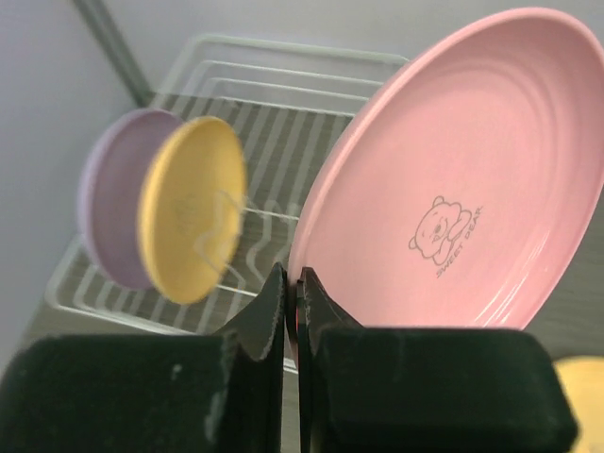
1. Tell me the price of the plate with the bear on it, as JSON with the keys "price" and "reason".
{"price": null, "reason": "The price can't be told from the photo."}
2. Of the point at (105, 48) and the point at (281, 273), which is a longer way from the camera? Tell me briefly.
Looks like the point at (105, 48).
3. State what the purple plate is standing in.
In the wire dish rack
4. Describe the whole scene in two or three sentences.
A black gripper holds a pink plate printed with a small cartoon bear. Behind it, a purple plate and a yellow plate stand upright in a light-coloured wire dish rack. Part of another pale yellow item shows at the lower right edge.
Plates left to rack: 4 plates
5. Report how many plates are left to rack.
There are 4 plates left to rack.
6. What depth does the camera see the pink plate at (453, 179) at? Answer in a sentence.
Its depth is about 17.5 cm.
